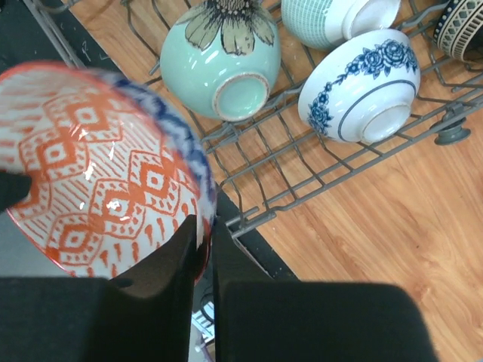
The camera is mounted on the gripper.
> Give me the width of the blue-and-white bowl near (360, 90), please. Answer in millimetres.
92 mm
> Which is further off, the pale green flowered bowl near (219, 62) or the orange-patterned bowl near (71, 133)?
The pale green flowered bowl
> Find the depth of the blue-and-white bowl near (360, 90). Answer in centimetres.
27.2 cm
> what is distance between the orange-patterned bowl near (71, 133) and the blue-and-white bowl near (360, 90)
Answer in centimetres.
22.9 cm
